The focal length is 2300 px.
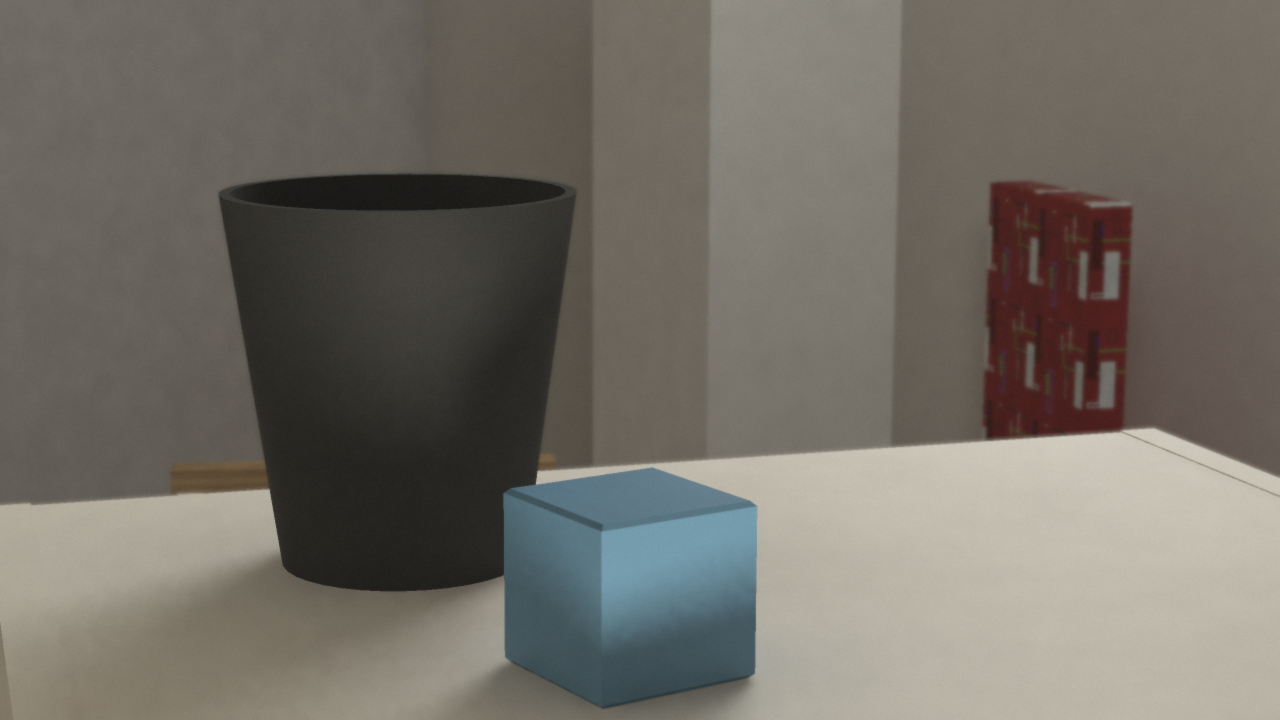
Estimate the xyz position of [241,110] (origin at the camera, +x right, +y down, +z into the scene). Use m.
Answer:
(-0.745, -0.467, 4.293)

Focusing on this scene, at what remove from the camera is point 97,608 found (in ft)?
1.839

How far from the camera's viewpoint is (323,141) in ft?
14.673

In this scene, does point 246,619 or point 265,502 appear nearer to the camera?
point 246,619

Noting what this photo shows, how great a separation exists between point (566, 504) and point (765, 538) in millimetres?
141

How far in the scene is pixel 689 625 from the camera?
0.497 metres

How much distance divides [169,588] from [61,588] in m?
0.027

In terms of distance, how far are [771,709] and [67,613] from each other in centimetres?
18.0

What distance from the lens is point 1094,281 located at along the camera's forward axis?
11.168 ft

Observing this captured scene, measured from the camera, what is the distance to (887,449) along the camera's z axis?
73.8 cm

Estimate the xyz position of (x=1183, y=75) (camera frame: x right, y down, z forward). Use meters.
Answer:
(0.873, -0.457, 3.686)

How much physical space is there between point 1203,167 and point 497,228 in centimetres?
328.1

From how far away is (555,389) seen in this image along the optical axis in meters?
4.586

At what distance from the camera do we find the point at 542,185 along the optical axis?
61.3 centimetres

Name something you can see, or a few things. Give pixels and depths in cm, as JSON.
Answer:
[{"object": "cup", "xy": [398, 363], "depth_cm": 55.7}]

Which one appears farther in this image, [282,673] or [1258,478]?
[1258,478]

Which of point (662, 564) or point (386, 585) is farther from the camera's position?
point (386, 585)

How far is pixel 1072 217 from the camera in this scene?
11.264 ft
